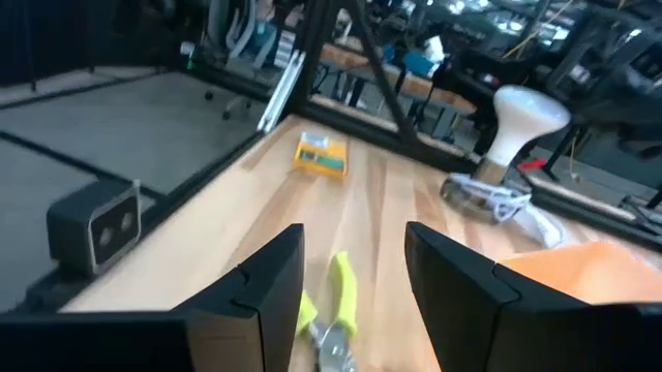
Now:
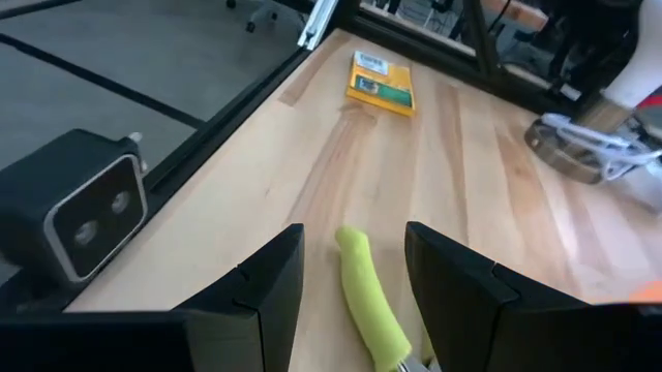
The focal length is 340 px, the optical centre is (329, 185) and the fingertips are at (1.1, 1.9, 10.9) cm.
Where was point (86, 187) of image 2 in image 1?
[114, 207]
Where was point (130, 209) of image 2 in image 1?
[131, 227]
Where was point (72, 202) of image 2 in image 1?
[104, 215]
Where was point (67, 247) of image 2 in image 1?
[94, 245]
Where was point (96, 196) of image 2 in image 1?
[115, 213]
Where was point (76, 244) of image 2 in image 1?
[99, 244]
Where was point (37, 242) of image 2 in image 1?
[79, 238]
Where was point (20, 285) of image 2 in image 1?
[55, 273]
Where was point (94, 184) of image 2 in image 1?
[118, 205]
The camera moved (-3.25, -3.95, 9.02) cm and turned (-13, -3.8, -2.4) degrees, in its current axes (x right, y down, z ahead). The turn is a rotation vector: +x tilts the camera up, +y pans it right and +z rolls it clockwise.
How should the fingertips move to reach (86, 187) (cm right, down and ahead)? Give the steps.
Match in image 1: (114, 207)
Lens distortion: small
With the camera's turn undone = (114, 207) rotated by (13, 3.8, 2.4) degrees = (143, 122)
Parallax in y = 122 - 187 = -65 px
Pixels from centre = 122 - 185 = -63 px
Depth = (focal length * move down - pixels from centre * move ahead) / parallax = (340 * (-3.95) - (-63) * 9.02) / (-65) = (-1343 - (-568.26)) / (-65) = -774.74 / (-65) = 11.9 cm
Right of the camera = (x - centre x) * depth / focal length = (86 - 329) * 11.9 / 340 = -8.5 cm
Down from the camera = (y - centre y) * depth / focal length = (187 - 185) * 11.9 / 340 = 0.1 cm
From the fingertips = (right, down, depth) - fingertips = (-8.5, 0.1, 11.9) - (1.1, 1.9, 10.9) = (-9.6, -1.8, 1.0) cm
Would closing now pinch that exact spot? no
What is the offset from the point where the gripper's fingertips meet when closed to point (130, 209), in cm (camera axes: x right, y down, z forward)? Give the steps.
Match in image 1: (131, 227)
Lens distortion: small
With the camera's turn undone = (131, 227) rotated by (13, 3.8, 2.4) degrees = (160, 142)
Parallax in y = 142 - 209 = -67 px
Pixels from centre = 142 - 185 = -43 px
Depth = (focal length * move down - pixels from centre * move ahead) / parallax = (340 * (-3.95) - (-43) * 9.02) / (-67) = (-1343 - (-387.86)) / (-67) = -955.14 / (-67) = 14.3 cm
Right of the camera = (x - centre x) * depth / focal length = (130 - 329) * 14.3 / 340 = -8.4 cm
Down from the camera = (y - centre y) * depth / focal length = (209 - 185) * 14.3 / 340 = 1.0 cm
From the fingertips = (right, down, depth) - fingertips = (-8.4, 1.0, 14.3) - (1.1, 1.9, 10.9) = (-9.5, -0.9, 3.4) cm
Would closing now pinch that exact spot? no
